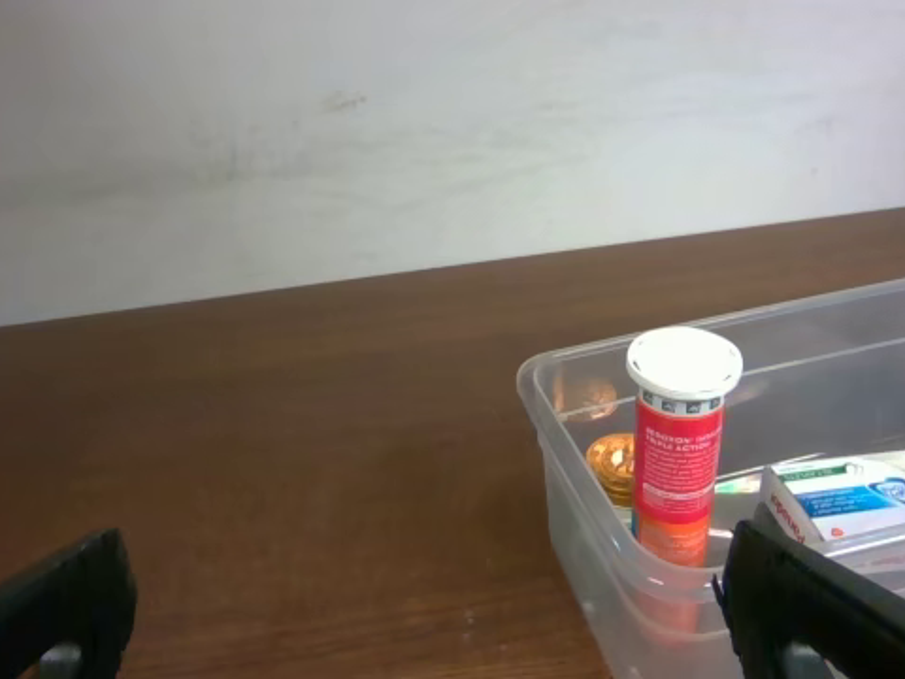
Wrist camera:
After going 10 cm forward, am I still short of the container at (877,361)?
yes
With respect to the gripper, is the container at (877,361) located on the left or on the right?
right
